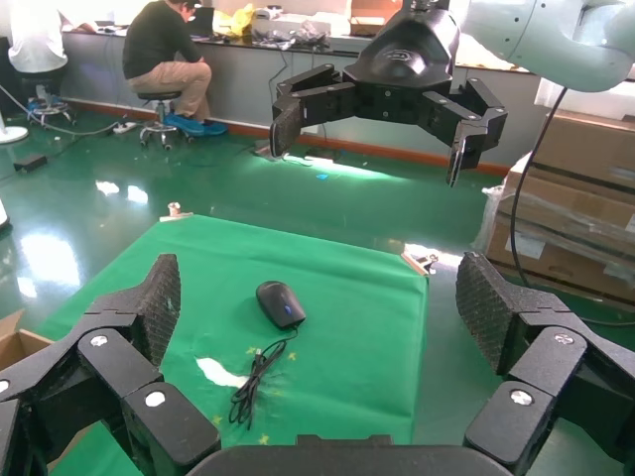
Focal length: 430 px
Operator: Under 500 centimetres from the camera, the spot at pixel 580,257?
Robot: Yes
